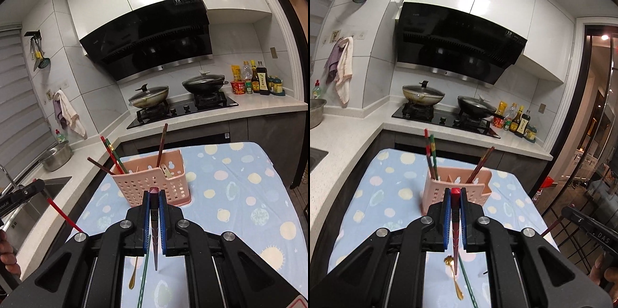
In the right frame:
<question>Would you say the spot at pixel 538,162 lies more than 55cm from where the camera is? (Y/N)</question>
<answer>Y</answer>
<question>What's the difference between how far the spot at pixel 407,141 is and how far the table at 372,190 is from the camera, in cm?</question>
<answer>approx. 42.8cm</answer>
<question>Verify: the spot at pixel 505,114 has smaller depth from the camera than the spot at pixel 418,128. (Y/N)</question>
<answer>N</answer>
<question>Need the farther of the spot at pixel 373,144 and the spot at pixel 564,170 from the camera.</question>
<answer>the spot at pixel 564,170</answer>
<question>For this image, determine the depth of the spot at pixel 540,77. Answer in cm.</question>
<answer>approx. 124.9cm</answer>
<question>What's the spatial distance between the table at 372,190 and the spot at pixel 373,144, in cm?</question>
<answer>approx. 33.2cm</answer>
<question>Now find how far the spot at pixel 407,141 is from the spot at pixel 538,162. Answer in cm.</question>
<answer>approx. 102.5cm</answer>
